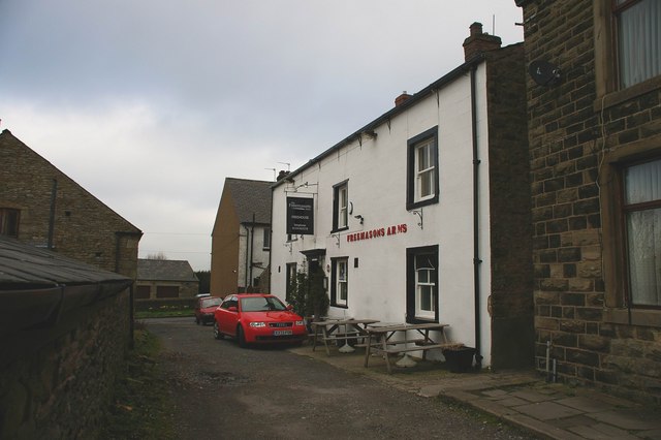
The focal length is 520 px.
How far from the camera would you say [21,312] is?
1.67 m

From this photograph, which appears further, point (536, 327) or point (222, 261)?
point (222, 261)

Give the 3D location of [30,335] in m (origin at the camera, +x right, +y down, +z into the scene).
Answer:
(-1.20, 0.46, 2.07)

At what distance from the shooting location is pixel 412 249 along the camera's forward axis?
12.4 metres

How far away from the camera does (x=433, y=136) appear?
12102 millimetres

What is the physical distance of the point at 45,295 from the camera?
1.89 m

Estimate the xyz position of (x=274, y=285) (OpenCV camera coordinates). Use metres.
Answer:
(-2.51, 2.93, 23.00)

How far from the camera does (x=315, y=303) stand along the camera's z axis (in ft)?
55.4

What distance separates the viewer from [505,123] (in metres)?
10.4

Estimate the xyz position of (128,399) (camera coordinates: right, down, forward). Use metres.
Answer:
(-2.75, 2.44, 7.01)

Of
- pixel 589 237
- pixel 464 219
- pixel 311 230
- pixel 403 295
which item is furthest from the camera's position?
pixel 311 230

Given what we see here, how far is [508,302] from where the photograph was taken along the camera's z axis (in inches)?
389

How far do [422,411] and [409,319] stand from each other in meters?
5.42

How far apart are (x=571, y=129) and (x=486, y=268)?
3146 millimetres

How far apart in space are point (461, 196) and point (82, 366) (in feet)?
27.7

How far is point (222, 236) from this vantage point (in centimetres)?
3975

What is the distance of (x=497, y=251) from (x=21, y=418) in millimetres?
8931

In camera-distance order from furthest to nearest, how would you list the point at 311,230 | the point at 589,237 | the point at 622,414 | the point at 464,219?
the point at 311,230 > the point at 464,219 > the point at 589,237 > the point at 622,414

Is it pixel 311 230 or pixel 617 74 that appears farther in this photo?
pixel 311 230

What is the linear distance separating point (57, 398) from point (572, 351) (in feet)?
23.1

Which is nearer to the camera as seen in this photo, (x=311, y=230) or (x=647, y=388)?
(x=647, y=388)

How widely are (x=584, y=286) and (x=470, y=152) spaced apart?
401 cm

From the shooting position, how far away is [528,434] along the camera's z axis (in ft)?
18.9
